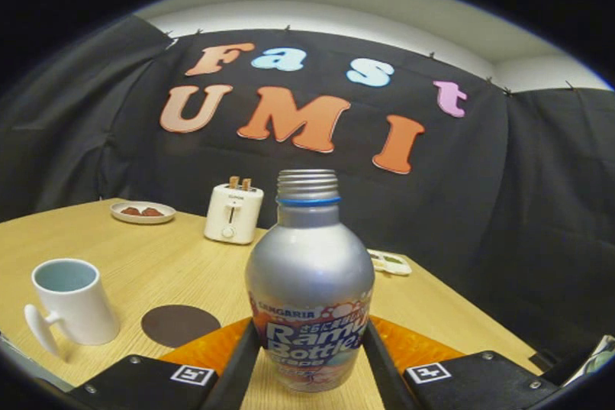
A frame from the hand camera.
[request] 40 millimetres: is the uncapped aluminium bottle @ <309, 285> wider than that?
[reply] yes
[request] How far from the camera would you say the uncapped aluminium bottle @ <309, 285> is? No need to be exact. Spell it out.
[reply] one hundred two millimetres
